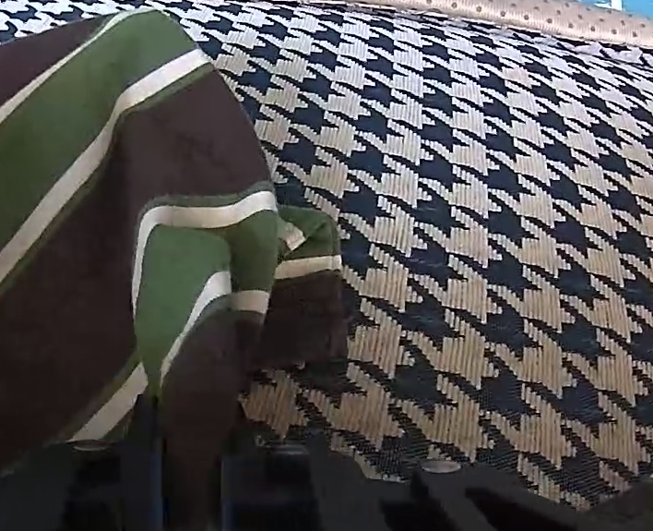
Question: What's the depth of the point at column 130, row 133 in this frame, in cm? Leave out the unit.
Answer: 16.2

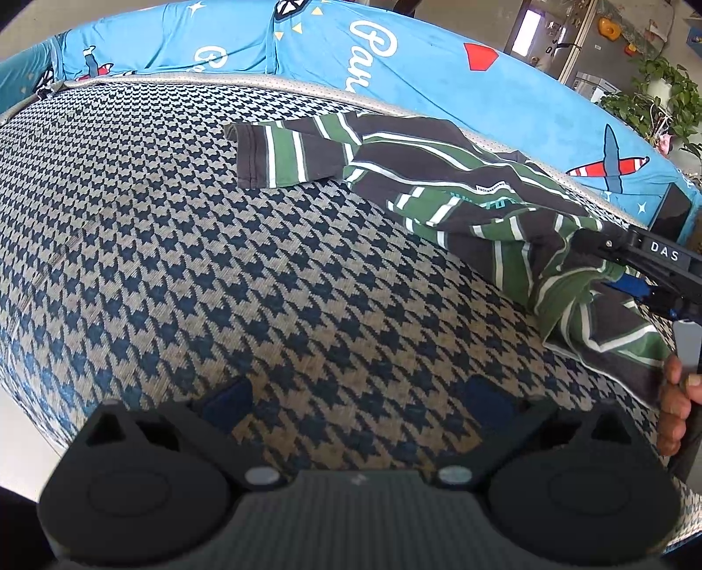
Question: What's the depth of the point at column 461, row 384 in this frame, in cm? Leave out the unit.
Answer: 18.7

